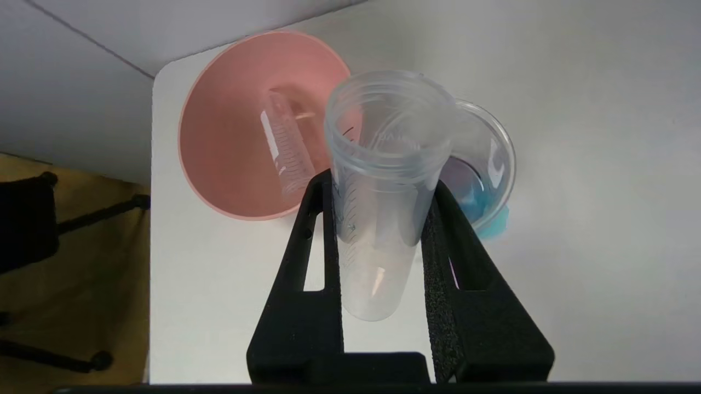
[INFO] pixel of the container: column 493, row 159
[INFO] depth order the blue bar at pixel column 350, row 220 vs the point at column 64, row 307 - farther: no blue bar in this image
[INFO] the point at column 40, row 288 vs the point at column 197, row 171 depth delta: 106.2 centimeters
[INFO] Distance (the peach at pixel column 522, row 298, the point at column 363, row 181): peach not found
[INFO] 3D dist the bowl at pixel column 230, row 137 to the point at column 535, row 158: 26.0 centimeters
